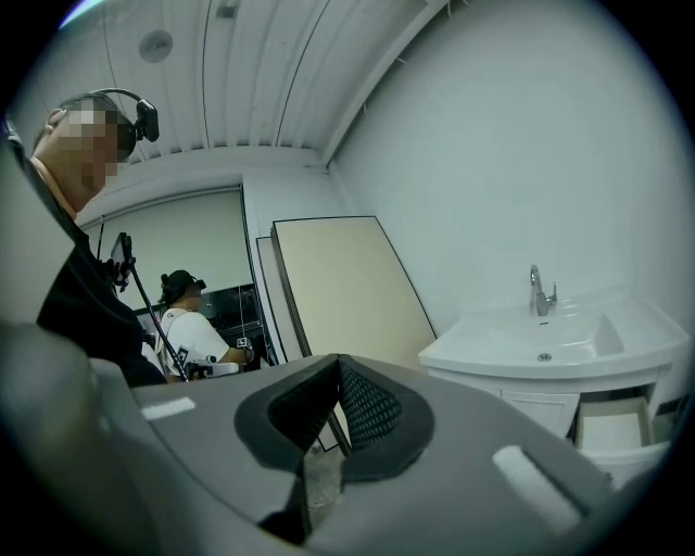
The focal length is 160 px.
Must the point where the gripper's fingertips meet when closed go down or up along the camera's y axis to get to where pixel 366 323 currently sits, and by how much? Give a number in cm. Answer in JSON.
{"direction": "down", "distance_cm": 24.7}

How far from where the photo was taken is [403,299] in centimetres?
118.8

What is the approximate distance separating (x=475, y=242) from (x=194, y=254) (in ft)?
7.47

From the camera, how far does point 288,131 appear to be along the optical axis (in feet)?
4.64

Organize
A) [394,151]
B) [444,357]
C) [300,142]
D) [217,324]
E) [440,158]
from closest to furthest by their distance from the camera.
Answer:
[444,357] → [440,158] → [394,151] → [217,324] → [300,142]

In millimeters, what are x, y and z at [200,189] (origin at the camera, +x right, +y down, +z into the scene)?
(-1568, -947, 1347)

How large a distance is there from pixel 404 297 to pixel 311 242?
2.609ft

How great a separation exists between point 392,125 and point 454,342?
1648 millimetres

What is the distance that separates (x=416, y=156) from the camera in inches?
39.45

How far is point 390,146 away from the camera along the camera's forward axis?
116.0cm

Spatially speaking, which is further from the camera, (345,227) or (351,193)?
(351,193)

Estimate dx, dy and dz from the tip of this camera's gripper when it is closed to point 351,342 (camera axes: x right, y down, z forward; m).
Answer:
(0.056, 0.341, 0.813)

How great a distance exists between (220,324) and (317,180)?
6.188 feet

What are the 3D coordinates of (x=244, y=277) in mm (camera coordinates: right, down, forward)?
(-952, 21, 1463)

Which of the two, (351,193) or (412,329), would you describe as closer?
(412,329)

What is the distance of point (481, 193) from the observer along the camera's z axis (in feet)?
2.36

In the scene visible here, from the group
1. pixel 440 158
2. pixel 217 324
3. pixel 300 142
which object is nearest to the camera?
pixel 440 158

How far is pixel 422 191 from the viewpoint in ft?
3.42

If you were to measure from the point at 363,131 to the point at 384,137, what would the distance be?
34.3cm

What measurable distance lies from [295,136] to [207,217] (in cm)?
131.9

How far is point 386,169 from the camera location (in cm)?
126.9

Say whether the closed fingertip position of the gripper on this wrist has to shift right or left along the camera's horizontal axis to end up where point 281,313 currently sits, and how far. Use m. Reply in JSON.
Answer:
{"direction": "left", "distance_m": 0.459}

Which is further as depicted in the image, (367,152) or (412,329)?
(367,152)

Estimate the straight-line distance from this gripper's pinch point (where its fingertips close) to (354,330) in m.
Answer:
0.90

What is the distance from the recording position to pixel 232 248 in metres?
1.45

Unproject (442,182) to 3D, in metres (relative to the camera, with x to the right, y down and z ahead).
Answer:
(0.658, -0.611, 0.906)

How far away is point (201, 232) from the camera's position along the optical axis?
1.33 m
